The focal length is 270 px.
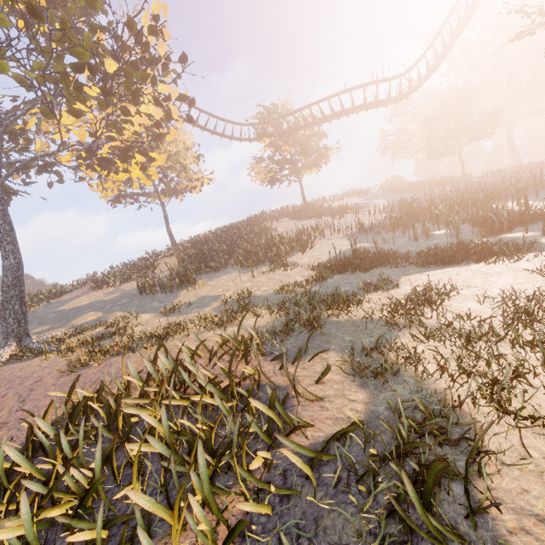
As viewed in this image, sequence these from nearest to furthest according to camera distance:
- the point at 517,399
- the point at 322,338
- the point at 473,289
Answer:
the point at 517,399, the point at 322,338, the point at 473,289

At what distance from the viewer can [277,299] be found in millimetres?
10016

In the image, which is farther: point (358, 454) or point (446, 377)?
point (446, 377)

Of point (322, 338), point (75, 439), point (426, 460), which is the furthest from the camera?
point (322, 338)

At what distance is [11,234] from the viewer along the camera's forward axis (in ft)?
36.0

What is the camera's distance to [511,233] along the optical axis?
36.3ft

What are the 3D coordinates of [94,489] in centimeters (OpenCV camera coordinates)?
(-195, 238, 299)

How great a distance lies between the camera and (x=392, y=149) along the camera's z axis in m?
49.3

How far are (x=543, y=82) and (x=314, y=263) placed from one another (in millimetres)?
47018

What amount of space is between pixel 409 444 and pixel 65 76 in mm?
13399

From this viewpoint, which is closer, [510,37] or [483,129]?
[483,129]

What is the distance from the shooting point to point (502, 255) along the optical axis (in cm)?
869

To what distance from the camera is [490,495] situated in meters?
2.48

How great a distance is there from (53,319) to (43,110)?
10.3 meters

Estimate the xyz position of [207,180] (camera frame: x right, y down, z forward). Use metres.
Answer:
(-7.00, -9.83, 29.27)

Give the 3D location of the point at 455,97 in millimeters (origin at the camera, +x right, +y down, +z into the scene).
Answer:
(25221, -24162, 37625)

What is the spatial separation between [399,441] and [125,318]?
11.7 m

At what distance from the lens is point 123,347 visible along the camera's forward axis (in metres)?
8.55

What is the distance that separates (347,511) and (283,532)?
64cm

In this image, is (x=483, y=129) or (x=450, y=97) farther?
(x=450, y=97)

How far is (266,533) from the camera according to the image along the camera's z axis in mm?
2549

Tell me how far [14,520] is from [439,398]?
200 inches

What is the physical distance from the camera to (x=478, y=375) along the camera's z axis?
366 centimetres
